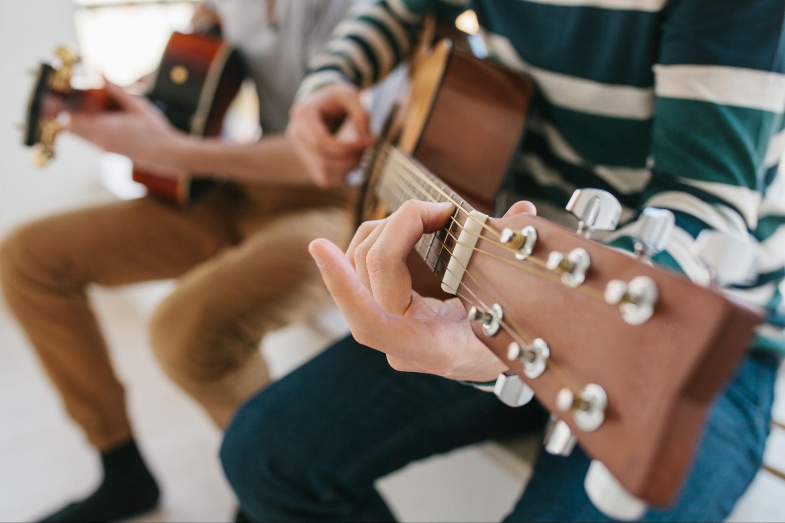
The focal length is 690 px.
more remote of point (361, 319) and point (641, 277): Point (361, 319)
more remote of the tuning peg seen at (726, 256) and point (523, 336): Point (523, 336)
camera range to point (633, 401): 9.1 in
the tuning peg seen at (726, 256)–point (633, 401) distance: 2.3 in
